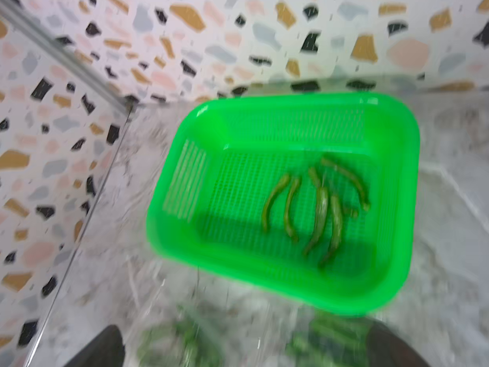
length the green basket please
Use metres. Approximately 0.381 m.
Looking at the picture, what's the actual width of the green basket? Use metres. Approximately 0.269 m.
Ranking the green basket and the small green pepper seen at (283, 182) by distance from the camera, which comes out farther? The green basket.
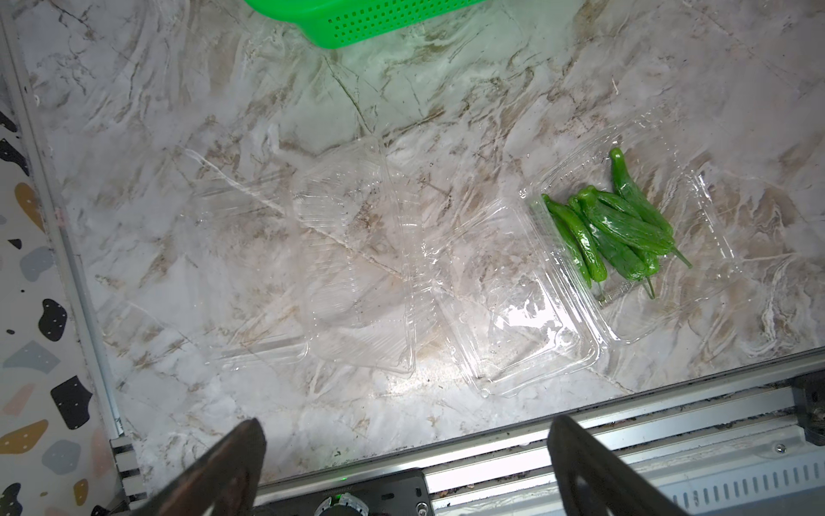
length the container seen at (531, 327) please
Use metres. Approximately 0.312 m.
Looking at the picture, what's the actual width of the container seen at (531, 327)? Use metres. Approximately 0.194 m.
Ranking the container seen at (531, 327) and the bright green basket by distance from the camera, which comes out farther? The container.
